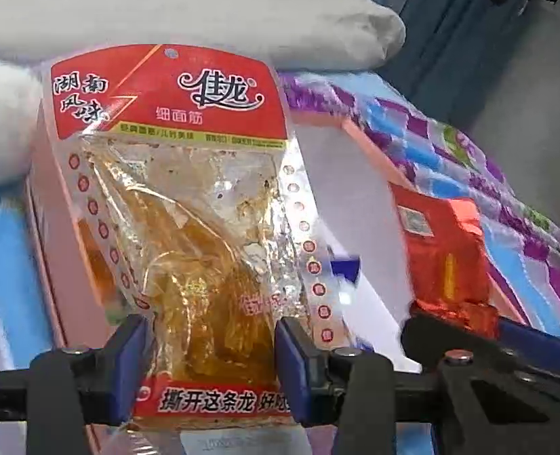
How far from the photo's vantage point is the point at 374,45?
1.124 metres

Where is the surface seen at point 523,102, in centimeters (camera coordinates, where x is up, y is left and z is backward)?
(58.8, -120.0, -221.8)

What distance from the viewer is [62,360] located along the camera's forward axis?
92mm

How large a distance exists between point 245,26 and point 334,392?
0.802 meters

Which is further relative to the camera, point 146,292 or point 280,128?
point 280,128

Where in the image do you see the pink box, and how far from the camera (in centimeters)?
(62, 245), 31.2 centimeters

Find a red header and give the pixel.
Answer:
(152, 91)

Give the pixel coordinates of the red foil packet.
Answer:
(445, 245)

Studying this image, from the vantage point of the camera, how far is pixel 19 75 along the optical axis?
0.393 metres

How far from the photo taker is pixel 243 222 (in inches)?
6.80

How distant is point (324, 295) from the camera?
0.171m

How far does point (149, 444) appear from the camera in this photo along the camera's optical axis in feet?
0.463

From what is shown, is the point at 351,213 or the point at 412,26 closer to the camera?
the point at 351,213

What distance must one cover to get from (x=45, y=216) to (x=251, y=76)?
0.730 feet

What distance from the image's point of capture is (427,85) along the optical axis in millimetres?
2465

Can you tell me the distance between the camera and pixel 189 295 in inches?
6.03

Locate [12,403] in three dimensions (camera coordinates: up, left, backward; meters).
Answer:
(-0.034, 0.049, -0.082)

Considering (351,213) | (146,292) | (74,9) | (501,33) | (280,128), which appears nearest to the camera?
(146,292)

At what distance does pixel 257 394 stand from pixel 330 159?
17.95 inches

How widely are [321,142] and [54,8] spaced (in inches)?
16.52
